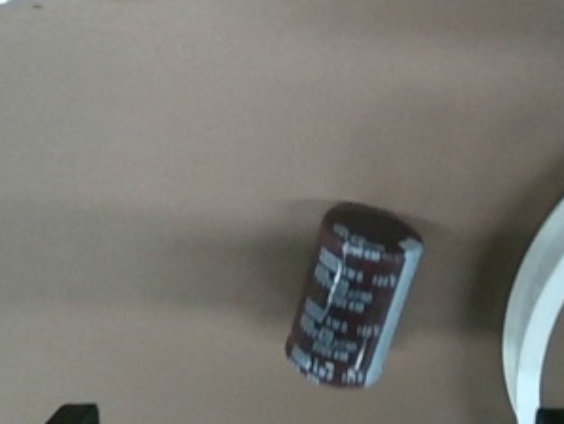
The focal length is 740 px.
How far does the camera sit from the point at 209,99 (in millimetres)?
217

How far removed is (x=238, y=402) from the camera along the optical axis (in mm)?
256

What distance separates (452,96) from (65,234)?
0.127 m

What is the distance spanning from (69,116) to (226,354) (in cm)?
9.1

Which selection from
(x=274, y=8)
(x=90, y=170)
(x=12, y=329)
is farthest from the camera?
(x=12, y=329)

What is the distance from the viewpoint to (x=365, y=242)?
20.0 cm

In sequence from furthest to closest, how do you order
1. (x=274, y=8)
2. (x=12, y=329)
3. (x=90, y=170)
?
1. (x=12, y=329)
2. (x=90, y=170)
3. (x=274, y=8)

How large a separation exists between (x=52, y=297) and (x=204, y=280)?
50 mm

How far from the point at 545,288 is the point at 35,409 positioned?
176mm

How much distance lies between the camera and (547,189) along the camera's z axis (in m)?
0.215

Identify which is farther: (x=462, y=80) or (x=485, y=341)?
(x=485, y=341)

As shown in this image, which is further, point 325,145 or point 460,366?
point 460,366

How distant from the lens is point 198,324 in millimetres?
246

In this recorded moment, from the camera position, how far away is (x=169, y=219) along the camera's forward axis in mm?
233

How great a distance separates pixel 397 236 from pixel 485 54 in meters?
0.057

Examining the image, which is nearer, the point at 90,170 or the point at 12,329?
the point at 90,170

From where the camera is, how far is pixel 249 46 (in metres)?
0.209

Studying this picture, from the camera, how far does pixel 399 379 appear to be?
0.246 metres

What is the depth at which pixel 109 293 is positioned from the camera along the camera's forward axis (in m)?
0.245

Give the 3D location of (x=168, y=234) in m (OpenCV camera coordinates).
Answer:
(-0.035, 0.007, 0.235)

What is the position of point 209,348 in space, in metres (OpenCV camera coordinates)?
(-0.023, 0.045, 0.249)

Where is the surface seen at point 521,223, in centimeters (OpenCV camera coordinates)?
(7.4, 0.4, 22.0)

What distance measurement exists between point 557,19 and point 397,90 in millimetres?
49
